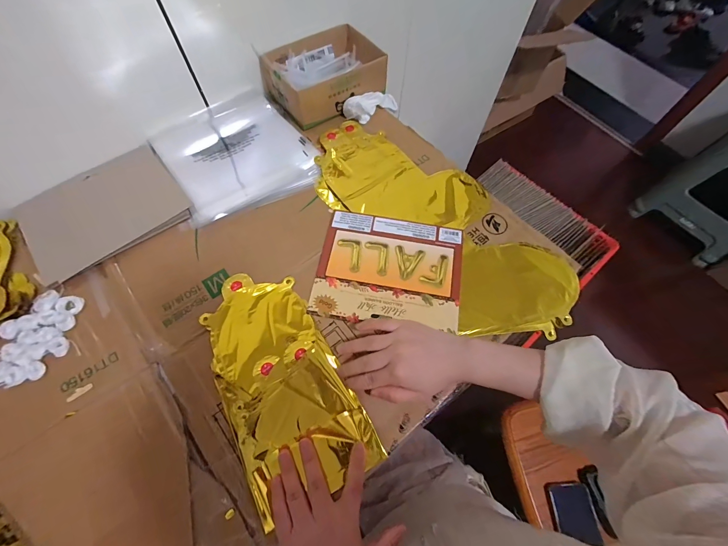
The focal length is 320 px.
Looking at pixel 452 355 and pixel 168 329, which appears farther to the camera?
pixel 168 329

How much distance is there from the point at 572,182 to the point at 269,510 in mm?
1936

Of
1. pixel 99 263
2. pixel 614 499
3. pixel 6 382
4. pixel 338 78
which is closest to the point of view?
pixel 614 499

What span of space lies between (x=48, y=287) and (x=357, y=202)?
16.71 inches

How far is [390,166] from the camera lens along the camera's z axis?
516 millimetres

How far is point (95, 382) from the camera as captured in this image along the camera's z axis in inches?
14.74

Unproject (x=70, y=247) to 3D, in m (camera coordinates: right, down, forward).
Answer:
(-0.416, -0.036, 0.456)

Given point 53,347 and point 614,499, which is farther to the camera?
point 53,347

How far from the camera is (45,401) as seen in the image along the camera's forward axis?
36.0 centimetres

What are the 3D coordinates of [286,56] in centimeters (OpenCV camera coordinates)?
(-13.6, -37.8, 56.4)

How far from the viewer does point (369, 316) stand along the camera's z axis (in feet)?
1.35

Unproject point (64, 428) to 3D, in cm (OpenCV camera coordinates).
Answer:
(-32.1, 16.7, 34.6)

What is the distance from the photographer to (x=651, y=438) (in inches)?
10.97

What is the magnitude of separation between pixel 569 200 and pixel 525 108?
1.779 feet

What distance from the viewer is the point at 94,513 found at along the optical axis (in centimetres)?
31.6

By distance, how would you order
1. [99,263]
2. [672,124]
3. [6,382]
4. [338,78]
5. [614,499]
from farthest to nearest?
[672,124]
[338,78]
[99,263]
[6,382]
[614,499]

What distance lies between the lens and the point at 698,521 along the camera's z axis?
22.7cm

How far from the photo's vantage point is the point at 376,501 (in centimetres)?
47.4

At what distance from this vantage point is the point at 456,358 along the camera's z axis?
35.0cm

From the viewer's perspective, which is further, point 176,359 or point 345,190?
point 345,190

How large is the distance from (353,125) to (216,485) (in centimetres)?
54.3

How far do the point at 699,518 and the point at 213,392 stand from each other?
435 millimetres

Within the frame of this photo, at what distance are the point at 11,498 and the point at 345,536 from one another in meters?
0.33
